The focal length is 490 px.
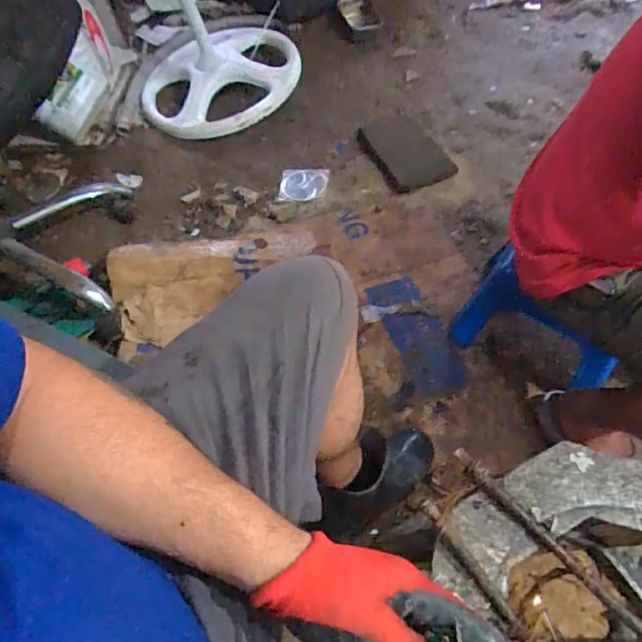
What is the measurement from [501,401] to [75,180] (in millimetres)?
1233

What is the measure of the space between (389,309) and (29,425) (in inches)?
32.58

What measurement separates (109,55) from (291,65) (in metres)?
0.500

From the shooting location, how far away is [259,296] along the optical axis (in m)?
0.461

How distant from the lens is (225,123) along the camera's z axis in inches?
52.88

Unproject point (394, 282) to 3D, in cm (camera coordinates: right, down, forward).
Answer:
(16.9, -8.7, 112.4)

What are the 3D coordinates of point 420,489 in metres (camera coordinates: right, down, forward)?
(0.169, 0.287, 0.840)

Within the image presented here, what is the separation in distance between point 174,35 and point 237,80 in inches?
13.41

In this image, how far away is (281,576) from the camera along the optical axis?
32.1 centimetres

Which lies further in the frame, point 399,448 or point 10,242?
point 10,242

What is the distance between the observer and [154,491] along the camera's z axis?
0.338 metres

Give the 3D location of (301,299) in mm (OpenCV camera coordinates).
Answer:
(-19, -20, 465)

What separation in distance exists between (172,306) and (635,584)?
0.939 m

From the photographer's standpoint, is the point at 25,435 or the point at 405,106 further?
the point at 405,106

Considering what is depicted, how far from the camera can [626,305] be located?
63.8cm

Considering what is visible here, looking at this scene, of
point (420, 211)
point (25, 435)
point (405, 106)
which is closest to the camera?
point (25, 435)

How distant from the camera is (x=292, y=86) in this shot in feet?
4.574

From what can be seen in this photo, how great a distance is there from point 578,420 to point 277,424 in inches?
25.64

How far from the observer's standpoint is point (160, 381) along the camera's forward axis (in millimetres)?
429

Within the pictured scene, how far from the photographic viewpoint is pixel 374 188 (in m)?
1.282

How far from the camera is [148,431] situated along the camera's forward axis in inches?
13.99

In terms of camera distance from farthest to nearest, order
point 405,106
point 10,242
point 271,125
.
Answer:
point 405,106
point 271,125
point 10,242

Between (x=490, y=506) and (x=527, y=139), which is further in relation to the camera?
(x=527, y=139)
